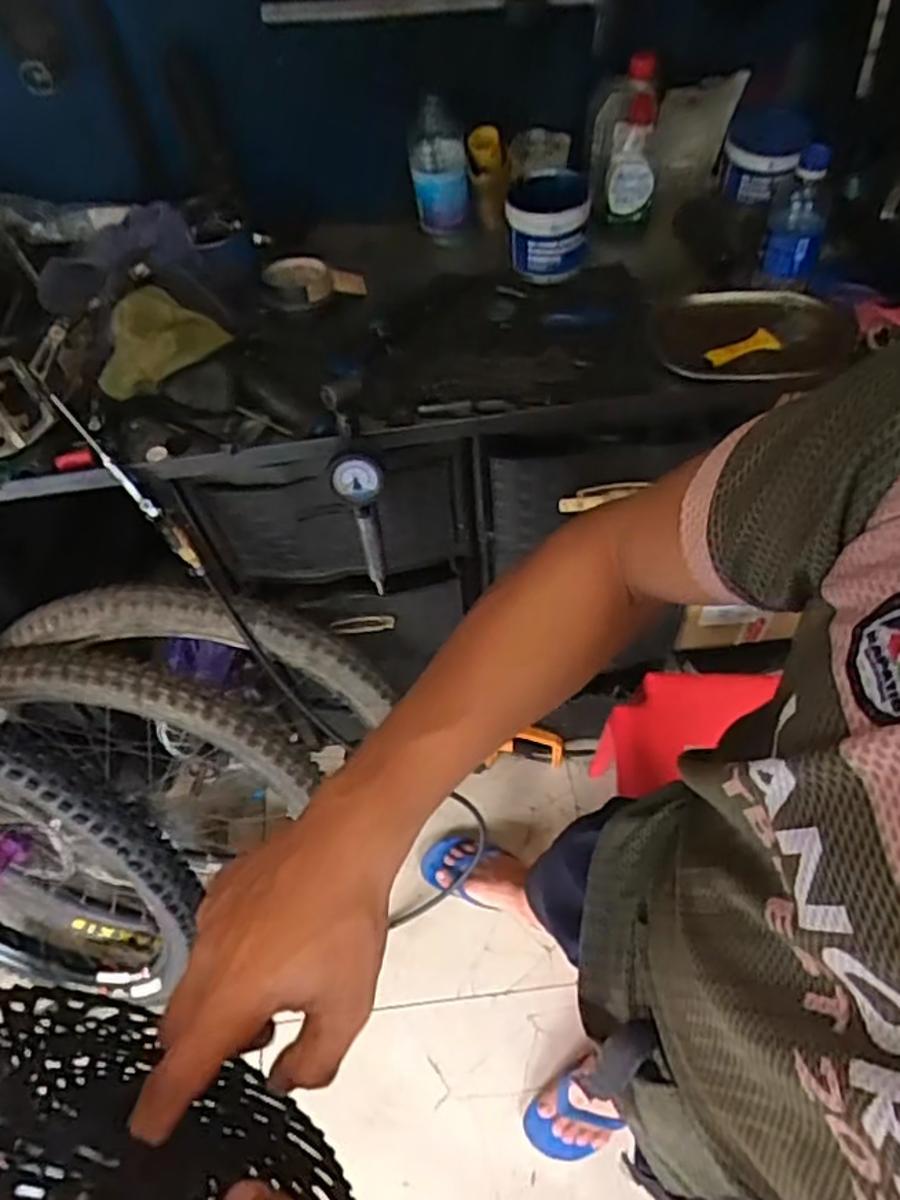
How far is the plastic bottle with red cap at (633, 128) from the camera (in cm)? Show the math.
Opposite edges: (636, 53), (631, 224)
Physical size ≈ 21.0 cm
Apparent size = √((636 - 631)² + (224 - 53)²) = 171 px
Focal length ≈ 770 px
Distance from the camera = focal length × physical size / apparent size = 770 × 21.0 / 171 = 94.6 cm
